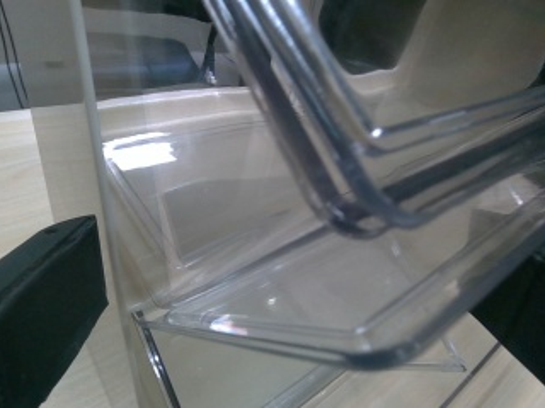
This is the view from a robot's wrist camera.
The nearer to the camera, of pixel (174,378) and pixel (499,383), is pixel (174,378).
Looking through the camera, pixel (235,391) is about 0.216 m away.
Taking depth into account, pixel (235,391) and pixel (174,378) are 0.037 m apart.
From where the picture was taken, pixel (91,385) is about 0.198 m away.
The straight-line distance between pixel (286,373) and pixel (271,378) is 0.011 m.
